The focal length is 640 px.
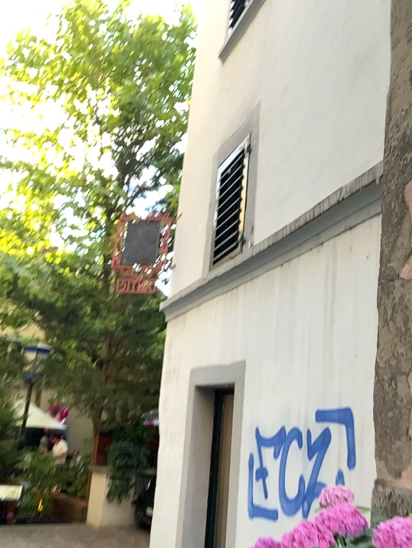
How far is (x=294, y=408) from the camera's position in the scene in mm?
3543

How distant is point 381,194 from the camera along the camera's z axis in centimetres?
235

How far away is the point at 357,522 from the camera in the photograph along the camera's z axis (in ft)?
5.27

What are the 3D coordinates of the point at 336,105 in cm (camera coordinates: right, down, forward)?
(73, -95, 358)

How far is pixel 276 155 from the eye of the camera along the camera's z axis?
4.43 meters

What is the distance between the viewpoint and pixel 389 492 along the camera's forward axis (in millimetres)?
1972

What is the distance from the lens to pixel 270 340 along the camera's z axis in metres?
4.02

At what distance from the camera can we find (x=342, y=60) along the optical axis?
3592 mm

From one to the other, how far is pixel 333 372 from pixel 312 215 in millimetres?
854

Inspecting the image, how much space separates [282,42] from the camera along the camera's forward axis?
4676 mm

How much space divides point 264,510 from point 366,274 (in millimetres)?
1584

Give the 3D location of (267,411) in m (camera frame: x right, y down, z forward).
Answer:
(0.37, 0.84, 3.91)

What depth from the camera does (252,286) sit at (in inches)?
175

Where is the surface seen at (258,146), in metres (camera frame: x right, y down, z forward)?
(0.41, -0.99, 4.92)
